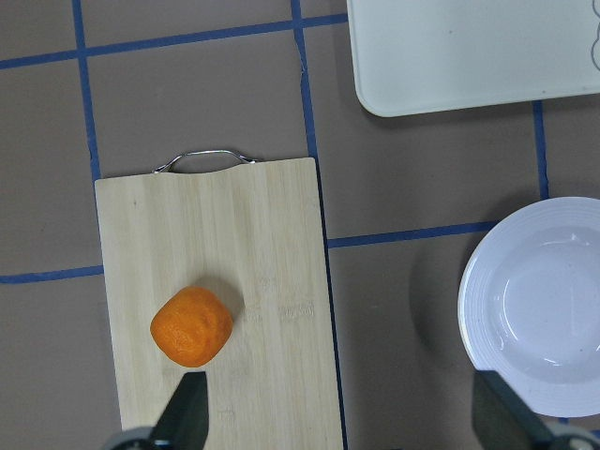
distance, fingertips to the orange @ (191, 324): 28.0 centimeters
